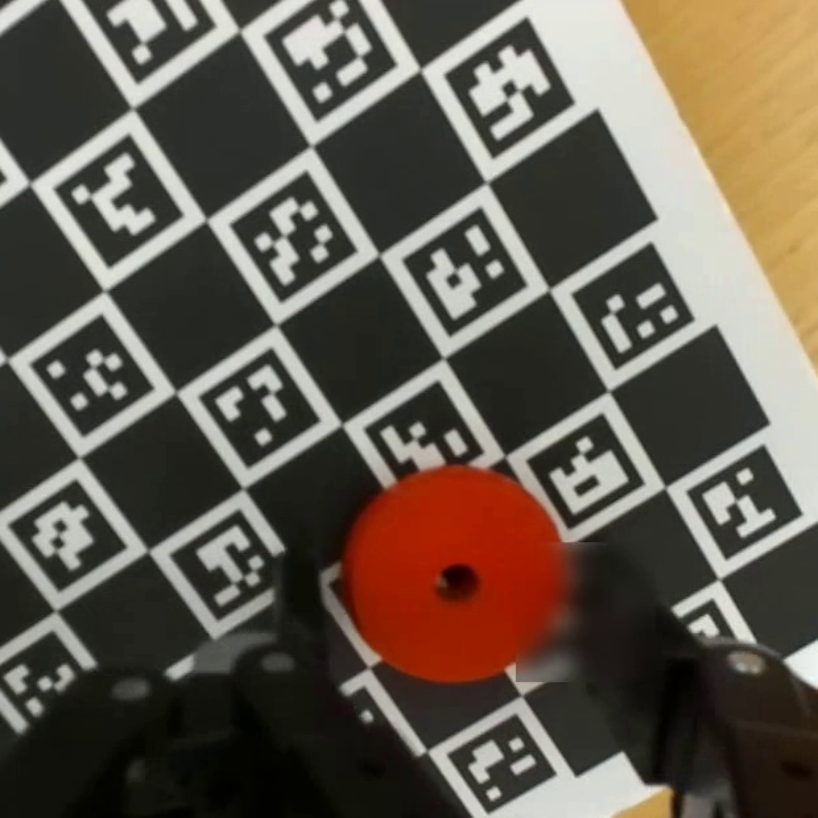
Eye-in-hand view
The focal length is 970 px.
Measured across, the orange token seen at (457, 552) comes to 3.6 cm.
By my estimate, the orange token seen at (457, 552) is 15.7 cm from the camera.
